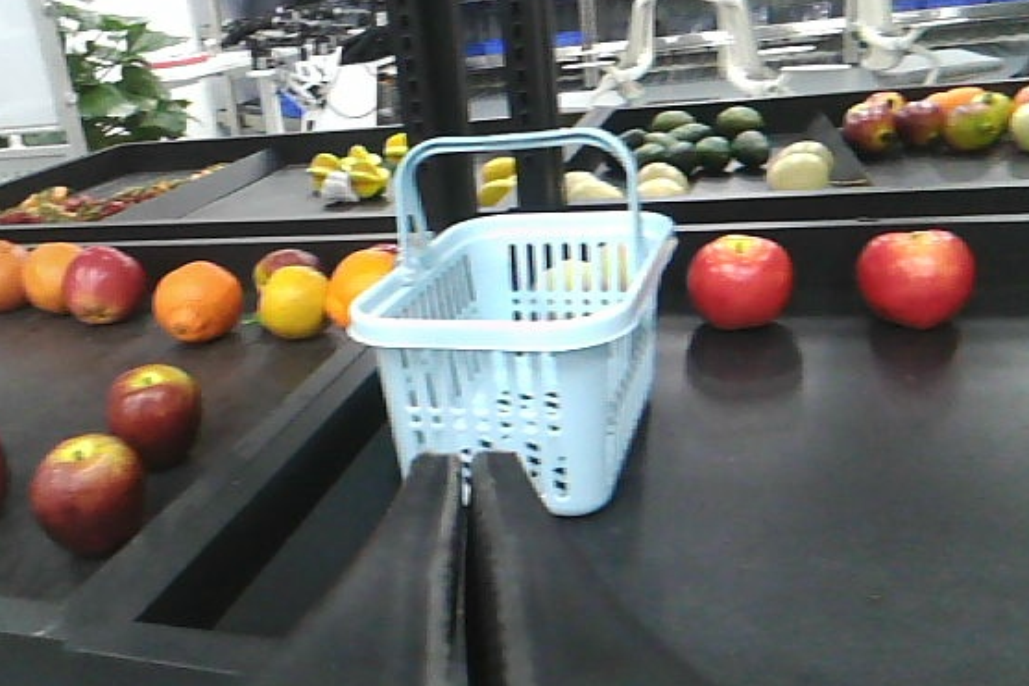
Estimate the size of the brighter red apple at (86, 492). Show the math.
Actual span ≈ 8.3 cm
Opposite edges: (86, 433), (86, 555)
Span in the image = 555 − 433 = 122 px
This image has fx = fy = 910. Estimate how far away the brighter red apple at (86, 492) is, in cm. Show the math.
Distance from the camera = focal length × actual span / span in the image = 910 × 8.3 / 122 = 61.9 cm
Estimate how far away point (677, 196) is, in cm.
112.0
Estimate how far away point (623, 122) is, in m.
1.765
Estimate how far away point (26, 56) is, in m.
2.051
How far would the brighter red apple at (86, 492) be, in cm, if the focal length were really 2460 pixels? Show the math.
Distance from the camera = focal length × actual span / span in the image = 2460 × 8.3 / 122 = 167.4 cm
